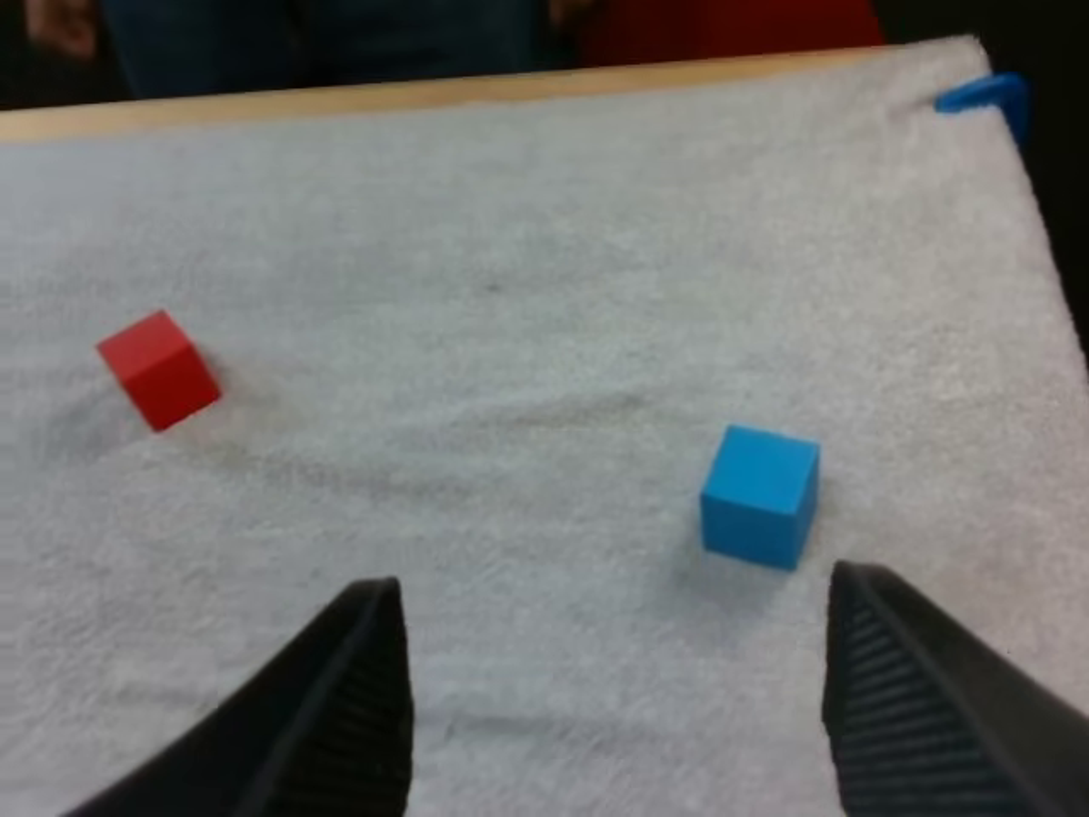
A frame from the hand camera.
How wide should I open the fingers to get around the red cube located at [157, 366]? Answer: I'd estimate 0.040 metres.
How wide should I open the fingers to get around the blue cube located at [758, 492]? Answer: I'd estimate 0.050 metres.
Need the farther of the red cube located at [157, 366] and the blue cube located at [758, 492] from the camera. Answer: The red cube is the farther one.
